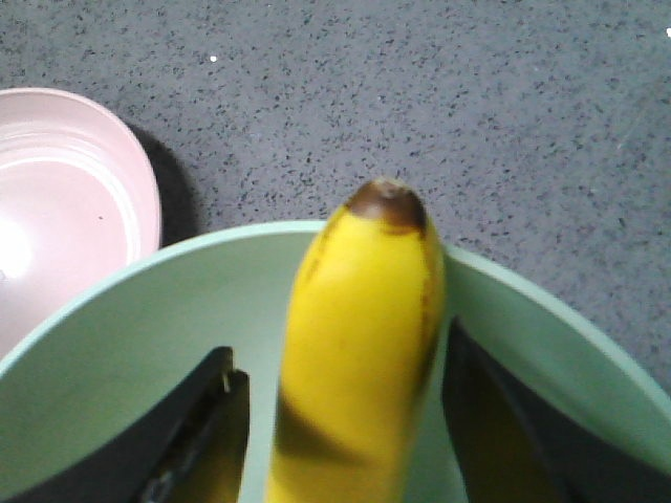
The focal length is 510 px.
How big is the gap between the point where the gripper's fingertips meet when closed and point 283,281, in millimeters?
51

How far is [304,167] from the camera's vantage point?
26.3 cm

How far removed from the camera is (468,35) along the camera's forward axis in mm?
280

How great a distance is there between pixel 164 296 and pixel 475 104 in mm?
185

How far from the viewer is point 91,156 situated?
0.27m

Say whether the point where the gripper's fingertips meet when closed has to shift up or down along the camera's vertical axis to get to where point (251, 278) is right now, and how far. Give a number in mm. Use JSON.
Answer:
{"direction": "up", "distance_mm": 20}

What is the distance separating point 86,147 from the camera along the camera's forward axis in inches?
10.78

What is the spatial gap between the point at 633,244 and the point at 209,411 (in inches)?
7.95

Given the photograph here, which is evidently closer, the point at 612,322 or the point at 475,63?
the point at 612,322

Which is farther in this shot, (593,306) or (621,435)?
(593,306)

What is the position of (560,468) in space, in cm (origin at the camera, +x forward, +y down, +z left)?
(6.7, 2.9, -2.9)

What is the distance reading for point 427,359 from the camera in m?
0.11

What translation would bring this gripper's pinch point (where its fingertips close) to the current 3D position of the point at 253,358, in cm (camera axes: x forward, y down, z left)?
(6.8, 1.1, 3.1)

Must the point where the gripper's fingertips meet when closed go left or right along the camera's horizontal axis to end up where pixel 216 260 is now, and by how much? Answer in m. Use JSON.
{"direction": "left", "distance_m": 0.036}

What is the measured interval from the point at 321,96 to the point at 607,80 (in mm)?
143

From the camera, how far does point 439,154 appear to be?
25.4 cm

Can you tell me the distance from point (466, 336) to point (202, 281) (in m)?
0.08

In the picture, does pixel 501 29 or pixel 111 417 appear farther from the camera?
pixel 501 29

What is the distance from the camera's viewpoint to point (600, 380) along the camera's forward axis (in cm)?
12.2

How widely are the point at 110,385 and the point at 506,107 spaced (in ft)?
0.70

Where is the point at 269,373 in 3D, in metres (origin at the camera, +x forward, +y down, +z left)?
(0.190, 0.049, 0.023)

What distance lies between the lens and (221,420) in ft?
0.32

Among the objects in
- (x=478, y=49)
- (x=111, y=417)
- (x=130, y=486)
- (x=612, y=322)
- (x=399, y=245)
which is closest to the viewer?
(x=130, y=486)

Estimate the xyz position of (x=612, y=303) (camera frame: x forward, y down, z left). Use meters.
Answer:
(0.214, 0.026, -0.115)

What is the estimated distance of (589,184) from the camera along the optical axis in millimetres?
236

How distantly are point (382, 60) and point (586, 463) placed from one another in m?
0.25

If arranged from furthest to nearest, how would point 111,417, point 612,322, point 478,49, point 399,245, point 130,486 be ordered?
point 478,49 > point 612,322 > point 111,417 > point 399,245 > point 130,486
